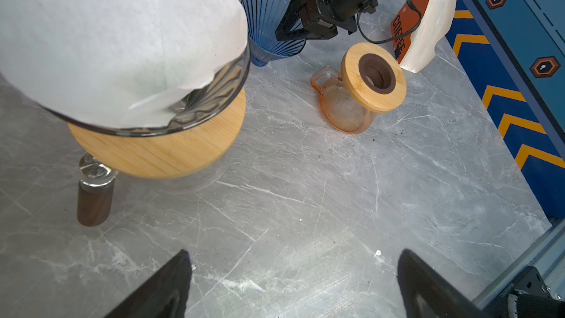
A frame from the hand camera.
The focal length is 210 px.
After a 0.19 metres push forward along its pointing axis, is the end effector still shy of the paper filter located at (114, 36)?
Nope
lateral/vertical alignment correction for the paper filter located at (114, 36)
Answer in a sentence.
The end effector points straight at the paper filter located at (114, 36) after shifting 0.111 metres to the left and 0.082 metres up.
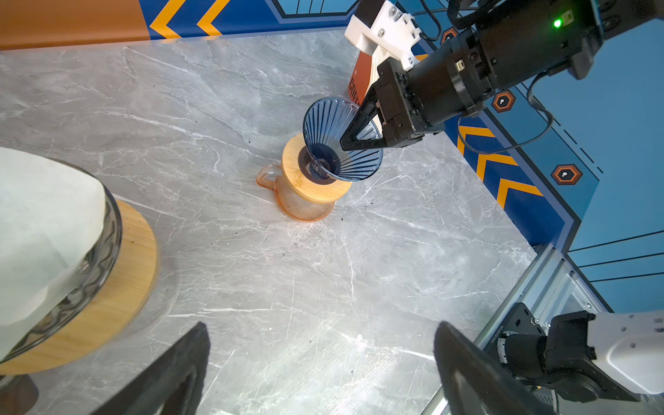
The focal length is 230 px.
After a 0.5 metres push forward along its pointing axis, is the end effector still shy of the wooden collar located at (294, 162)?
Nope
